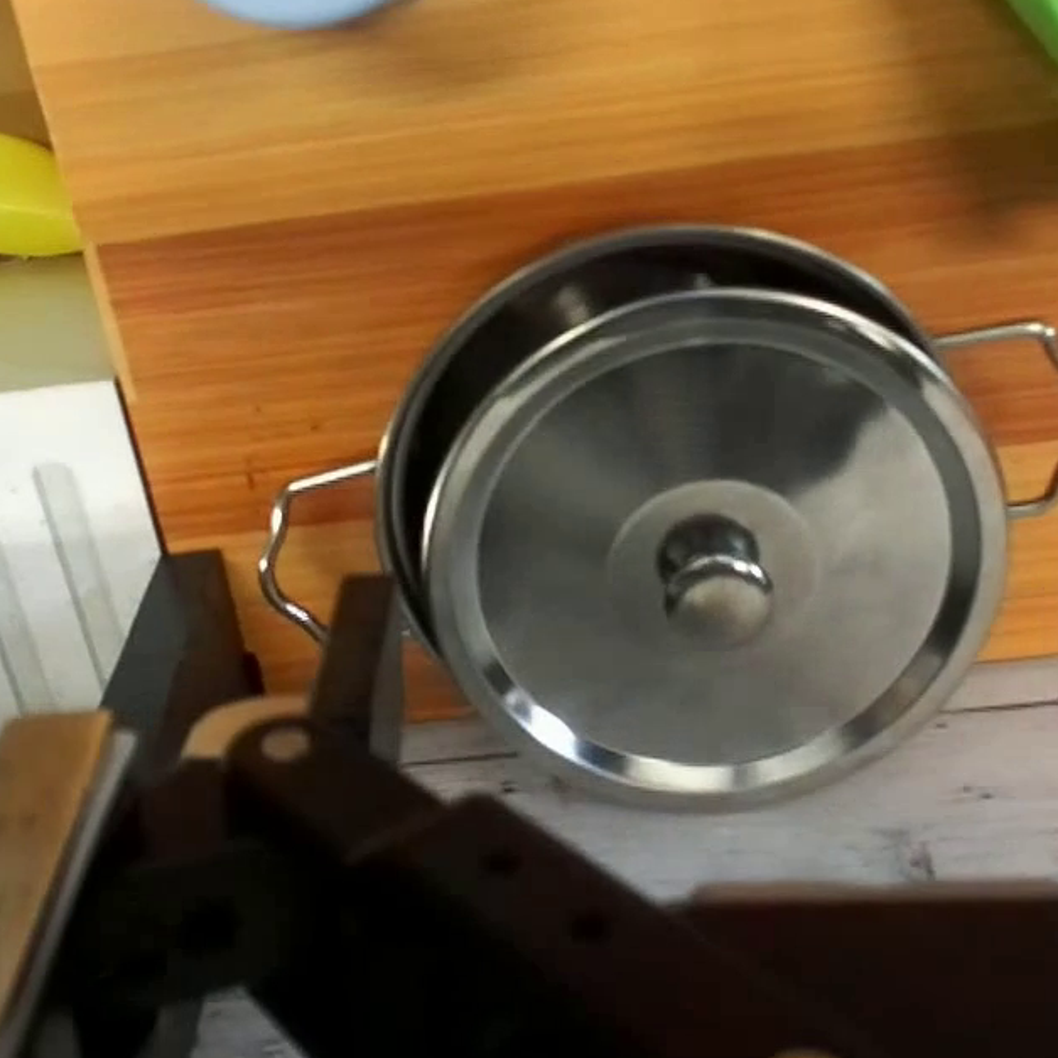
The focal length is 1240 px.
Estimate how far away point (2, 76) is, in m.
0.292
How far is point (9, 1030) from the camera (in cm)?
7.8
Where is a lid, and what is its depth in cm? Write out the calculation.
Pixel: (714, 554)
Opposite edges: (431, 545), (1003, 545)
Apparent span = 1003 - 431 = 572 px
True span ≈ 9.3 cm
Distance = focal length * true span / apparent span = 1240 * 9.3 / 572 = 20.2 cm
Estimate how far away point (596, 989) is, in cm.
7.5
